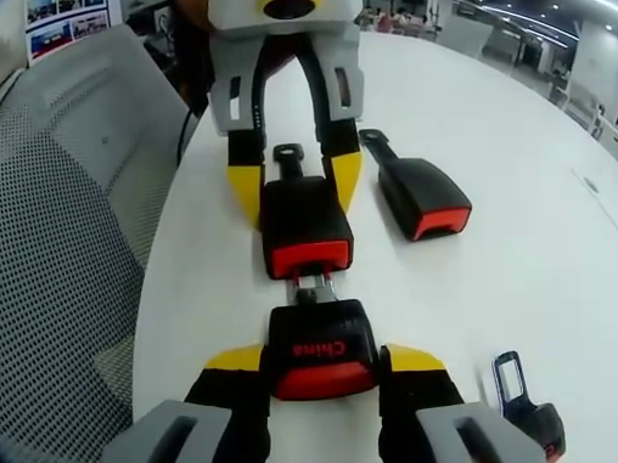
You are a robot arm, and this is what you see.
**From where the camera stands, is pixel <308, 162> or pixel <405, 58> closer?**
pixel <308, 162>

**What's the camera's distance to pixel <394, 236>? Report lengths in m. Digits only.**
0.180

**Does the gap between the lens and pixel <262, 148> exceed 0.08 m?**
yes

